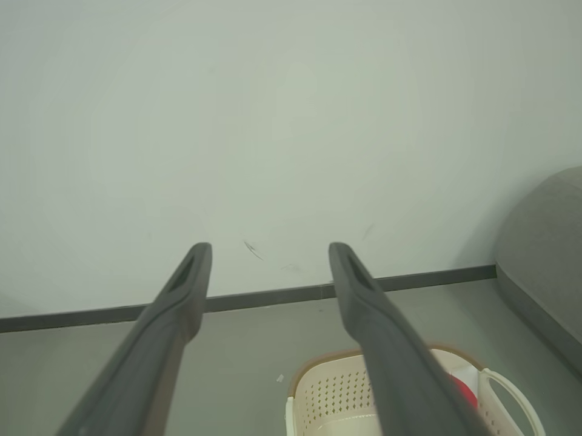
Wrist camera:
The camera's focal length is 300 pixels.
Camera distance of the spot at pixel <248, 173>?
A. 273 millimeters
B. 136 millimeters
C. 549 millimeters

C.

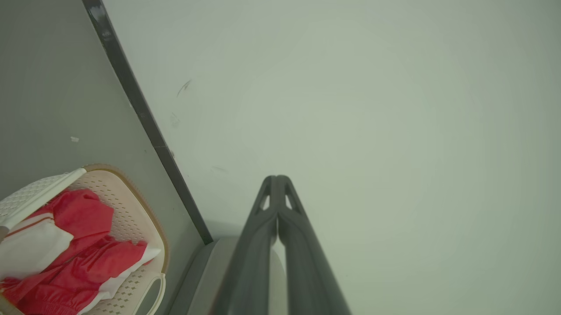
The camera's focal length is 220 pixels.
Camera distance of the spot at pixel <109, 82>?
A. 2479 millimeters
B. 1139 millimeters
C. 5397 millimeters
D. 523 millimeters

D.

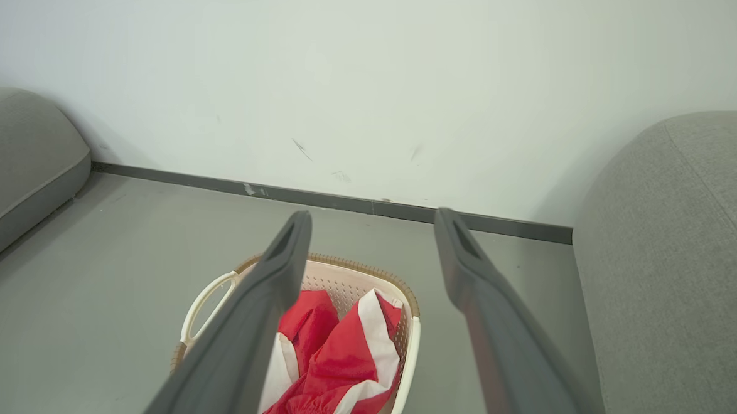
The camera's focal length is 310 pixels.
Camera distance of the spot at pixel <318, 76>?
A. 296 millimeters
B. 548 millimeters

B.

